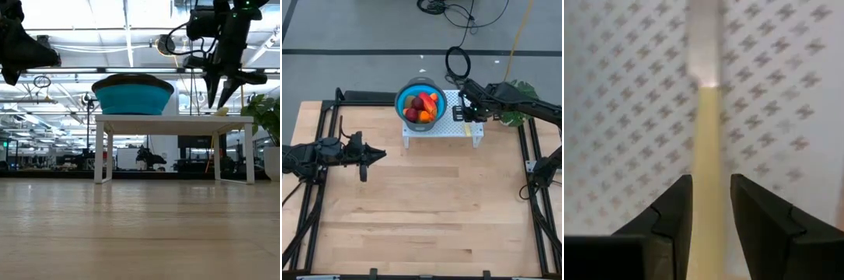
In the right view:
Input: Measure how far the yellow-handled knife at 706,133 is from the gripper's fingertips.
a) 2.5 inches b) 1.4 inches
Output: b) 1.4 inches
